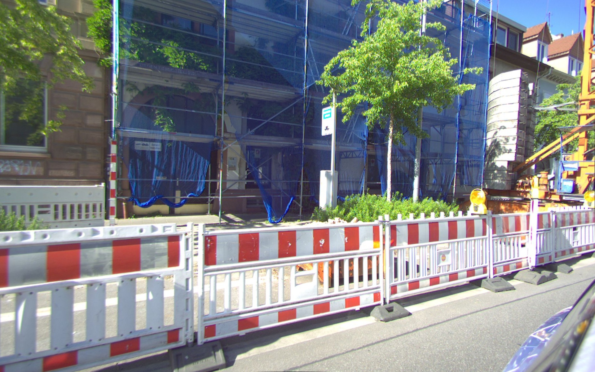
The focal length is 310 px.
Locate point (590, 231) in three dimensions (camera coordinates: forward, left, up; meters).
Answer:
(6.54, -6.31, -1.00)

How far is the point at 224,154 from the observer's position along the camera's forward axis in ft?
33.3

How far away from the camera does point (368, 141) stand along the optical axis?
506 inches

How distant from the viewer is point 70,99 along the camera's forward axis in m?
8.05

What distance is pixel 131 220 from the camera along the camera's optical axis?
8343 millimetres

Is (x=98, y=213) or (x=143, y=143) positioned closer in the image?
(x=98, y=213)

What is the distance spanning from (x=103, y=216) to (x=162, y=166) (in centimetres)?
169

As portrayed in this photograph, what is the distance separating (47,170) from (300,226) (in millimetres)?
6731

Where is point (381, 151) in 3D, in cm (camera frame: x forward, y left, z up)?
(1134, -324, 112)

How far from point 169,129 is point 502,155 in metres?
10.9

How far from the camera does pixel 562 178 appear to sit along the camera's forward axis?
32.0 ft

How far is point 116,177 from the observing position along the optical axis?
7.23 meters

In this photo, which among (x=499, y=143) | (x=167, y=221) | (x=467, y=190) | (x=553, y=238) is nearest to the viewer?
(x=553, y=238)

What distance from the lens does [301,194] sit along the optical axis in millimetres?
9712

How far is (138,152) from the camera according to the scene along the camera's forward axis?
9.19 meters

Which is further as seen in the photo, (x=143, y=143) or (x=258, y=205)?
(x=258, y=205)

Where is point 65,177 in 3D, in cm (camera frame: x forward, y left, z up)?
(811, 600, 12)

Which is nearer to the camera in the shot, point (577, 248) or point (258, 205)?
point (577, 248)

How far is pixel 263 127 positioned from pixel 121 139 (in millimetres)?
4281

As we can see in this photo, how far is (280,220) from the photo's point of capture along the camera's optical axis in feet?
30.4

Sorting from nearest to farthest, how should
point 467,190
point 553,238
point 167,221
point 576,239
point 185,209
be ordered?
point 553,238 < point 576,239 < point 167,221 < point 185,209 < point 467,190

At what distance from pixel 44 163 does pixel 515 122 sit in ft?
46.5

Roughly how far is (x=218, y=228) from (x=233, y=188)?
256 centimetres
